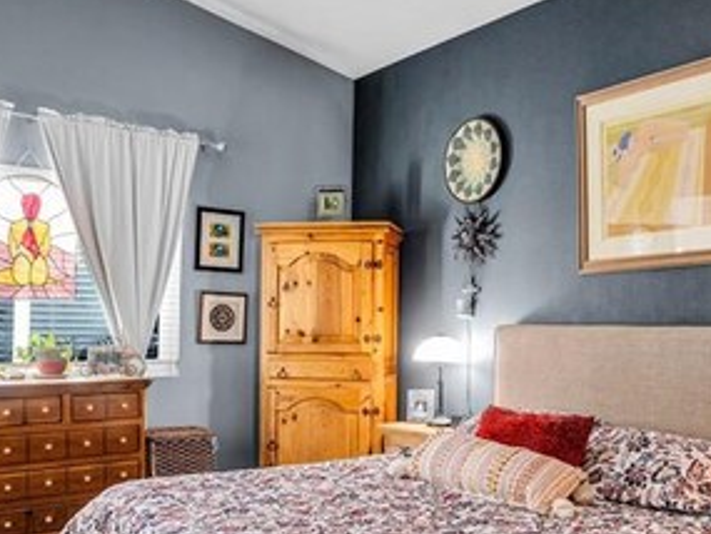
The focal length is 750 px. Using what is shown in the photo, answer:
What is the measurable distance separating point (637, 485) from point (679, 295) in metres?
1.22

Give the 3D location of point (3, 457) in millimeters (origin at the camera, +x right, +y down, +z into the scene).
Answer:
(-1824, 1027, 4182)

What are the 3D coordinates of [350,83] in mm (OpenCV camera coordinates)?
(2, -1380, 6081)

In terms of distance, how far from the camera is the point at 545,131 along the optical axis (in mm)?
4420

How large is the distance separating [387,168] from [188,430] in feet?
7.56

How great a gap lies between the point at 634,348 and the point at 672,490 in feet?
3.32

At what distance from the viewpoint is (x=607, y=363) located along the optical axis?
3599 mm

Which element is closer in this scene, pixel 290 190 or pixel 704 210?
pixel 704 210

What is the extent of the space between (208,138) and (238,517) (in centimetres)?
345

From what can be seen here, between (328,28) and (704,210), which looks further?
(328,28)

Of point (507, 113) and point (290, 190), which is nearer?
point (507, 113)

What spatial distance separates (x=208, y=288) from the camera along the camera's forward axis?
5.38 metres

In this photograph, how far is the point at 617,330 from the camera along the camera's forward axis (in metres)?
3.62

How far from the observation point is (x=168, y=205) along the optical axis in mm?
5170

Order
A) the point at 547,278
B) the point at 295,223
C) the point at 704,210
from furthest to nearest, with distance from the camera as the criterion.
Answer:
1. the point at 295,223
2. the point at 547,278
3. the point at 704,210

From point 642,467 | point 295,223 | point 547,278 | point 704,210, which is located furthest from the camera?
point 295,223

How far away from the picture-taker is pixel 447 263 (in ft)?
16.4

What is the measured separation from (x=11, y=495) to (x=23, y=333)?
1077 millimetres

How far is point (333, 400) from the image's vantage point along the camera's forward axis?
4.92 meters

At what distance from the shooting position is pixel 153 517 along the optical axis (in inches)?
102

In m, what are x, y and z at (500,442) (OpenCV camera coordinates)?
(0.62, 0.75, 3.11)

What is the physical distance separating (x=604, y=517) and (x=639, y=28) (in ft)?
8.63

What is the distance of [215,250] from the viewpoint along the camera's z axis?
5.41 m
